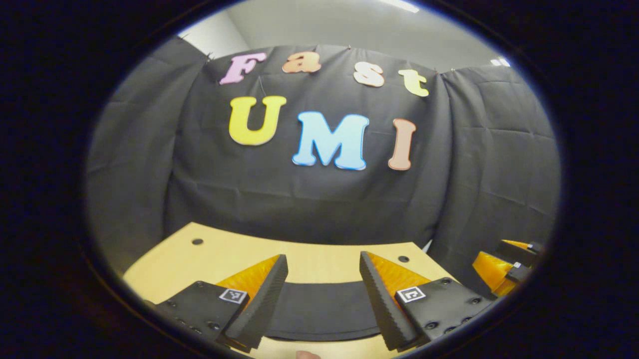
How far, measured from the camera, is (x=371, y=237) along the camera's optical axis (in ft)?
2.913

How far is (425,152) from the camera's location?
79.5 cm

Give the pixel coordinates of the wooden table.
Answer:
[319,257]

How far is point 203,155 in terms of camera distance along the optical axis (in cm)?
80.5

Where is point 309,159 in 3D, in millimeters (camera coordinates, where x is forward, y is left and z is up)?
(805, 52, 124)

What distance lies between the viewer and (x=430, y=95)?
0.734 meters

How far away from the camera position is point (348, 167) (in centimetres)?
81.4

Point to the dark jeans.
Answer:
(325,309)

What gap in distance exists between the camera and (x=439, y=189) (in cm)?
83.1

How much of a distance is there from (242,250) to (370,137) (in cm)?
85.7

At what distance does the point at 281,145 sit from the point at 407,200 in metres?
0.813

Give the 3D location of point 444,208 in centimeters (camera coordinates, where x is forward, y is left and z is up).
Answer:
(82.6, -85.0, -21.0)

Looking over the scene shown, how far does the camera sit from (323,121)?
0.767 meters

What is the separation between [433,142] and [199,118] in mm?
1533

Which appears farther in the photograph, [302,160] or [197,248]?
[302,160]

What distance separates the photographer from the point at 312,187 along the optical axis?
32.73 inches

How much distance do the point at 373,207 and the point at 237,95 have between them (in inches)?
44.01

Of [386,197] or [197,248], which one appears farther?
[386,197]

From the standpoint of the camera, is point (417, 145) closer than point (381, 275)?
No
